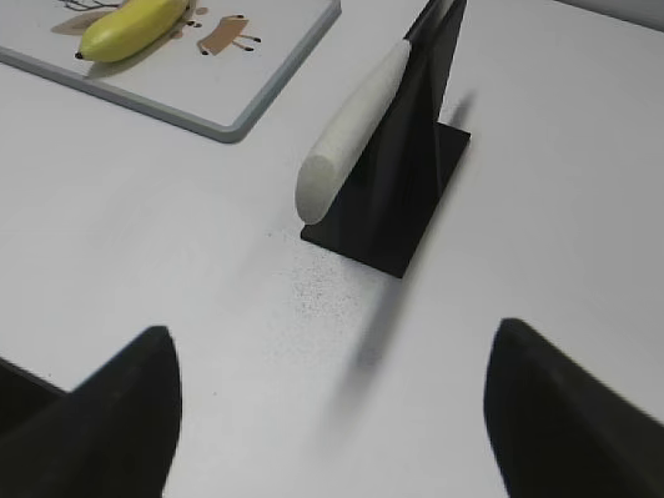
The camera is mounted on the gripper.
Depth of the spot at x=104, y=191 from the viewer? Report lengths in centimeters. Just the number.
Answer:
44.3
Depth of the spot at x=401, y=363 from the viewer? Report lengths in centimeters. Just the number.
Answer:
37.2
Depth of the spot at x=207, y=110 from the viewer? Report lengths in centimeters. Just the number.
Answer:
49.1
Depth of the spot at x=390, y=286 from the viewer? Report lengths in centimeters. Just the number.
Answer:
40.6
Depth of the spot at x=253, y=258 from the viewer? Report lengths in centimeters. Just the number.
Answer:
41.4
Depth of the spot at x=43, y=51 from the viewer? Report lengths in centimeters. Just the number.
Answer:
52.5
